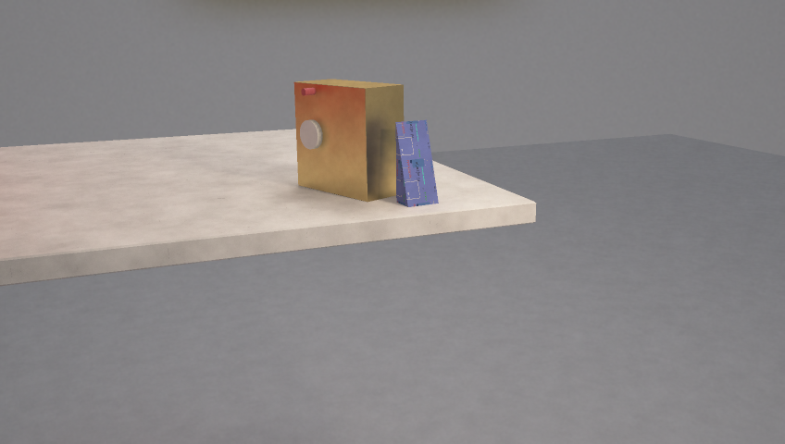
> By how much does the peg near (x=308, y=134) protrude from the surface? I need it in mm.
9
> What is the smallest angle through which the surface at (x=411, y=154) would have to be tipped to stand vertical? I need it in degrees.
17
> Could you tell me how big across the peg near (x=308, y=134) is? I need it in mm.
41
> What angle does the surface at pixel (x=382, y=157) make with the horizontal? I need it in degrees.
90
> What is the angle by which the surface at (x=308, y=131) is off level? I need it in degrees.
90
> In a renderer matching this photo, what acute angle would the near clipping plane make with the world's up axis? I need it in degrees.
15
